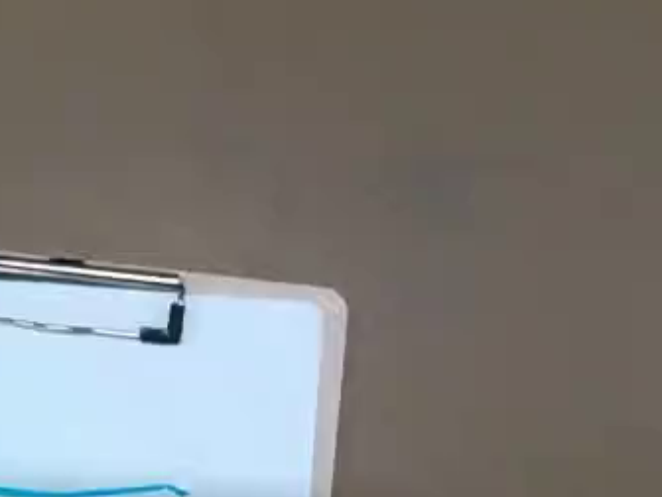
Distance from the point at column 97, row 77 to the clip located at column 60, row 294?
8.9 cm

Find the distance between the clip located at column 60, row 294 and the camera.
28.3 cm

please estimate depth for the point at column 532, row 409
31.9 cm

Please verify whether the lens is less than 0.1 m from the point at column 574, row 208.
no

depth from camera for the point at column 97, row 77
30.4 cm

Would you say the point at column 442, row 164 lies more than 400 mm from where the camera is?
no

